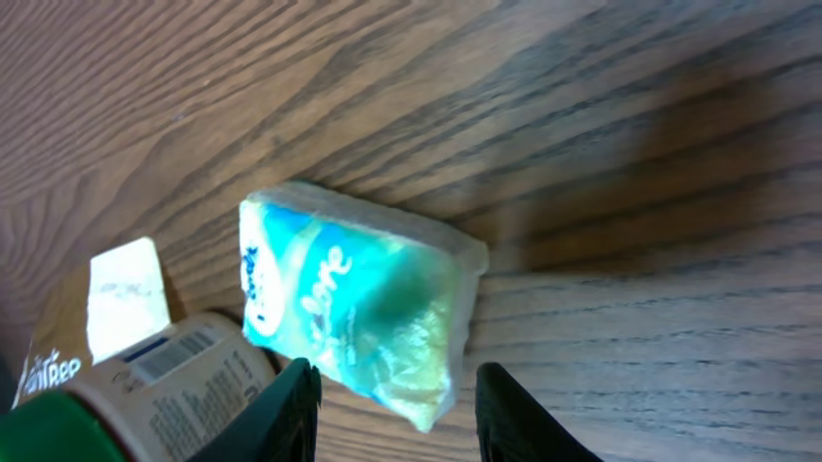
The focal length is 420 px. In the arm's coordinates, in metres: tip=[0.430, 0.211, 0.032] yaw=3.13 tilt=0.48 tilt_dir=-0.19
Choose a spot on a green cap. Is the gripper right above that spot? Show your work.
Green cap: pixel (49, 429)
Spot straight below the gripper: (426, 356)
Error right in the picture ≈ -0.104 m
Error up in the picture ≈ -0.034 m
Picture right, in the arm's axes = (cos(yaw), sin(yaw)) = (cos(3.13), sin(3.13)) = (-1.000, 0.012)
Picture up, in the arm's axes = (-sin(yaw), cos(yaw)) = (-0.012, -1.000)
Move = error right × picture right + error up × picture up = -0.104 × (-1.000, 0.012) + (-0.034) × (-0.012, -1.000) = (0.104, 0.033) m
Target = tip + move = (0.430, 0.211) + (0.104, 0.033) = (0.534, 0.244) m
Distance to move = √(0.104² + 0.033²) = 0.109 m
Lined up (within 0.02 m)? 0.109 ≥ 0.02, so no
